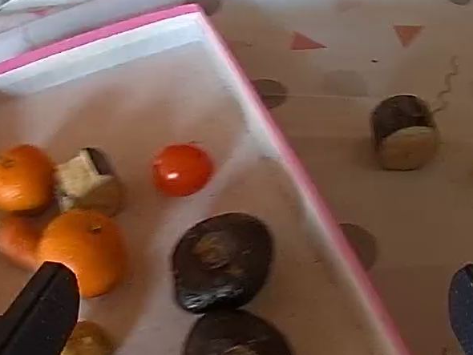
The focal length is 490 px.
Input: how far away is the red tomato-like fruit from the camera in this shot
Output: 0.243 m
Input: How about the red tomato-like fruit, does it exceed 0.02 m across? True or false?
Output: true
